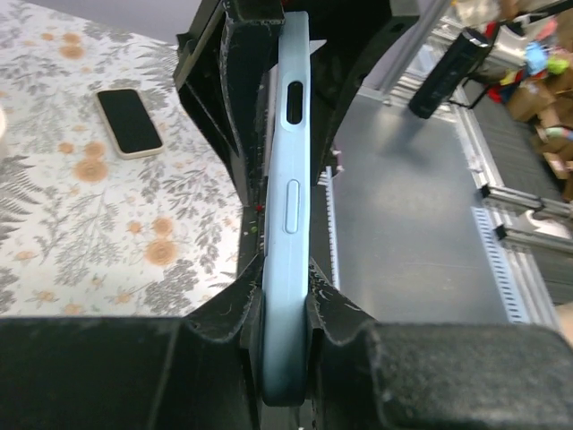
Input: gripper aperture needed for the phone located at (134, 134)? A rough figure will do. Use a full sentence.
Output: Side to side, the width of the phone located at (134, 134) is about 7 centimetres.
